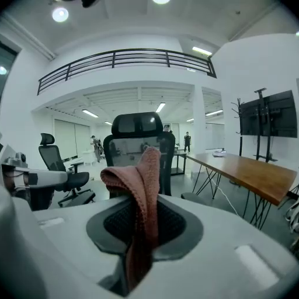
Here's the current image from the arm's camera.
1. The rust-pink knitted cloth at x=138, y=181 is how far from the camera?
The rust-pink knitted cloth at x=138, y=181 sits about 9 centimeters away.
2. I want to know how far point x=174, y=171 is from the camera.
229 centimeters, roughly.
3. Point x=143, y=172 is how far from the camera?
About 10 centimeters from the camera.
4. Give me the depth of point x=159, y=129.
It's 59 centimeters away.
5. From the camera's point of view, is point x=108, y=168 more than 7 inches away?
no
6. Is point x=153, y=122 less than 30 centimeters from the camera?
no
